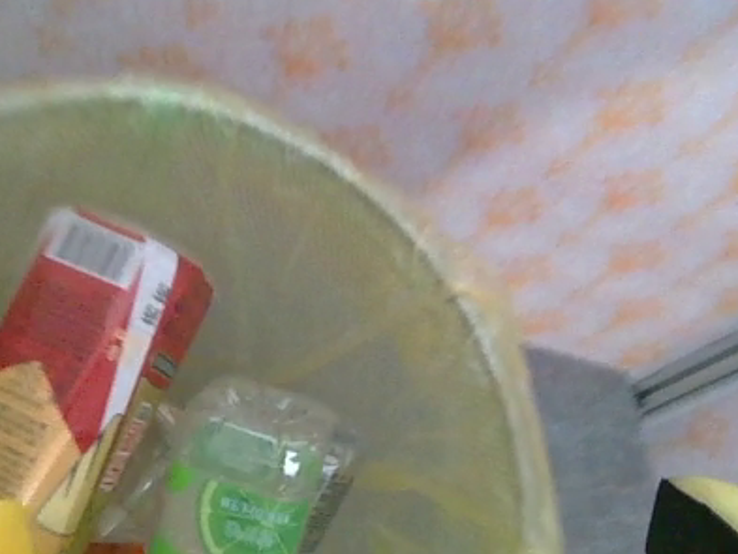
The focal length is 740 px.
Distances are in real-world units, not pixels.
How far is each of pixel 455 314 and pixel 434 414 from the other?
45 mm

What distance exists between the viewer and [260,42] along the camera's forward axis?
44.6 centimetres

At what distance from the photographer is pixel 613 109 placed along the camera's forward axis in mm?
509

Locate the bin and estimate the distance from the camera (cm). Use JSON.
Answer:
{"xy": [498, 357], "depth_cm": 31.5}

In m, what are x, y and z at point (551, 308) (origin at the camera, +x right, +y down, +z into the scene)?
(0.175, 0.030, 0.725)

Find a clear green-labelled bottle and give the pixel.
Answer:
(230,534)

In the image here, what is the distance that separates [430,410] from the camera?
1.082ft

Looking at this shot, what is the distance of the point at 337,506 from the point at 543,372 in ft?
1.529

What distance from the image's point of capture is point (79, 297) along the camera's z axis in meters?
0.262

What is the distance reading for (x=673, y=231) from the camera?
0.631 meters

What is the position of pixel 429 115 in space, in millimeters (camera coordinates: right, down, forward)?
(41, -111, 505)

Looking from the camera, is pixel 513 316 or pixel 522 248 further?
pixel 513 316

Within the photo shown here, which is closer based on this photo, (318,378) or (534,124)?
(318,378)

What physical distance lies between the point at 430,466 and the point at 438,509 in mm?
20

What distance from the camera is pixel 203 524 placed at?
0.277m

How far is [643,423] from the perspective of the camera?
32.02 inches

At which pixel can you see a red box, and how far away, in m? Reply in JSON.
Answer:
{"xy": [66, 357], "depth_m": 0.256}

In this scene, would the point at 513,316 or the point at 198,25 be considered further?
the point at 513,316

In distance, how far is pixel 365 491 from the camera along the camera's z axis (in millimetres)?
347

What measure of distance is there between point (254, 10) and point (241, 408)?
24.6 cm
